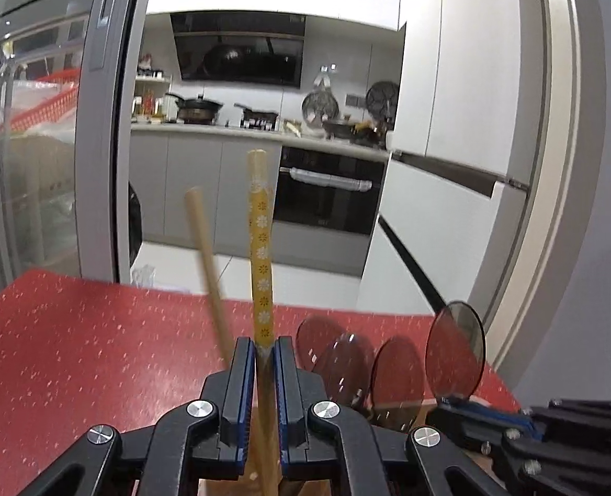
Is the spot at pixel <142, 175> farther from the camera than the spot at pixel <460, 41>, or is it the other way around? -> spot at pixel <142, 175>
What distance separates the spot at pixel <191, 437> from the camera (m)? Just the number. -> 0.07
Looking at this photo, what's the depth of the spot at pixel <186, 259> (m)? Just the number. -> 1.84
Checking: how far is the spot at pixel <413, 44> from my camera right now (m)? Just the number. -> 1.03
